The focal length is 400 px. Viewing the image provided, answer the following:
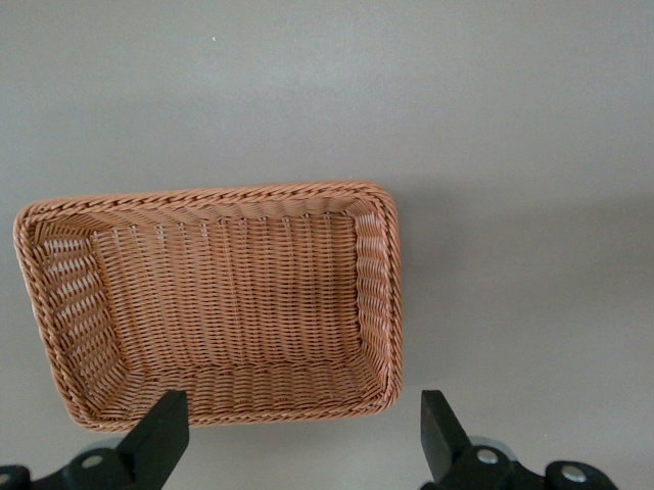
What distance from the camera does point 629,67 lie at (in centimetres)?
38.4

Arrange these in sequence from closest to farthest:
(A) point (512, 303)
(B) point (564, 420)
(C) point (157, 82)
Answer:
1. (C) point (157, 82)
2. (A) point (512, 303)
3. (B) point (564, 420)

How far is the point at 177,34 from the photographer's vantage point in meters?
0.364

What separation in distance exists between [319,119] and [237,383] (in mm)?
291

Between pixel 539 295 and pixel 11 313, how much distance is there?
1.920ft

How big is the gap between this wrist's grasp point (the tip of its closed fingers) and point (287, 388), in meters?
0.277

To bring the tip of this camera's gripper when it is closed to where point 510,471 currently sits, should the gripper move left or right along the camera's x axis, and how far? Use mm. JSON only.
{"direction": "right", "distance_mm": 56}

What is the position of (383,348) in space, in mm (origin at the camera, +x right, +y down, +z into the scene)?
(54, 101, 403)

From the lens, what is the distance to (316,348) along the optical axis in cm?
44.4

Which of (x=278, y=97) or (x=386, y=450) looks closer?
(x=278, y=97)

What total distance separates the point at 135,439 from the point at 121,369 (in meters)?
0.374

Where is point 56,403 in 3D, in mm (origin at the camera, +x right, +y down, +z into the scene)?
(-321, 181, 461)

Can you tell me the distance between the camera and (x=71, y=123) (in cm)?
38.1

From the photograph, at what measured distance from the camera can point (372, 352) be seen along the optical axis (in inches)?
16.90

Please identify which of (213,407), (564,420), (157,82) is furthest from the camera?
(564,420)

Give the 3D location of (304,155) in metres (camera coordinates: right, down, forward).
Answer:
(-0.026, -0.094, 0.396)

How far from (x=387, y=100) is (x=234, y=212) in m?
0.185

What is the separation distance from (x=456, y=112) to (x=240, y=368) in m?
0.356

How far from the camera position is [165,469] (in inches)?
5.11

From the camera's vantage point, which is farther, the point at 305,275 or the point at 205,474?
the point at 205,474

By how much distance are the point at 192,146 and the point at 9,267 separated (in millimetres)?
239

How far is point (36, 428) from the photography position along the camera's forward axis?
46.8 centimetres

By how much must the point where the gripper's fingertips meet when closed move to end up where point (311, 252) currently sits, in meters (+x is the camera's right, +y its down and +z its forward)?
(-0.010, -0.059, 0.250)

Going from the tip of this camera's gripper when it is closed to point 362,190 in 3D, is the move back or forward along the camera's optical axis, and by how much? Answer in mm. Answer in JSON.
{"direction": "forward", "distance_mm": 181}

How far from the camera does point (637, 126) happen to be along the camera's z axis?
1.309 feet

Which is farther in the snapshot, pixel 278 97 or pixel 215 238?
pixel 215 238

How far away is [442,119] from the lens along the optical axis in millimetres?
391
